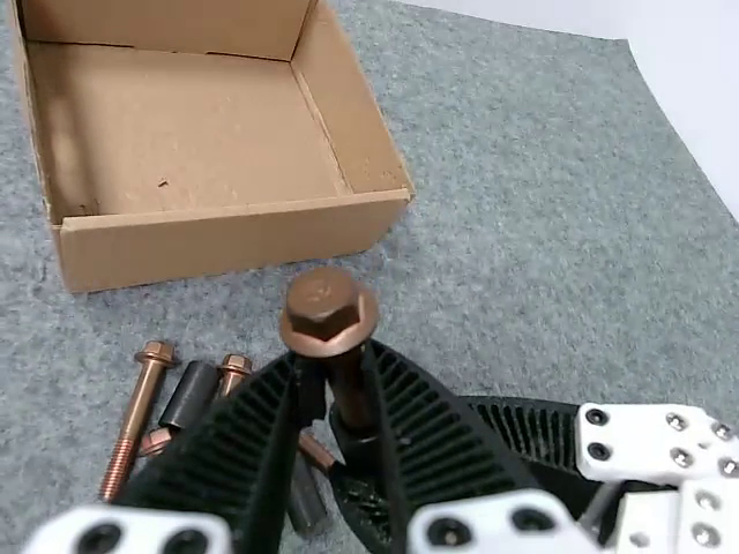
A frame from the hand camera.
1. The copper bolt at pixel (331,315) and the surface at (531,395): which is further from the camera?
Probably the surface at (531,395).
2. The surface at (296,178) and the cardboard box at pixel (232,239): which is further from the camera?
Probably the surface at (296,178).
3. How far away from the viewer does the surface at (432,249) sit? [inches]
About 15.2 in from the camera.
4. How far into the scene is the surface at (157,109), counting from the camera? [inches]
The surface at (157,109) sits about 14.2 in away.
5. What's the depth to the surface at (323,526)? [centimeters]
25.9 cm.
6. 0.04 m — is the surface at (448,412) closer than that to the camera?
no
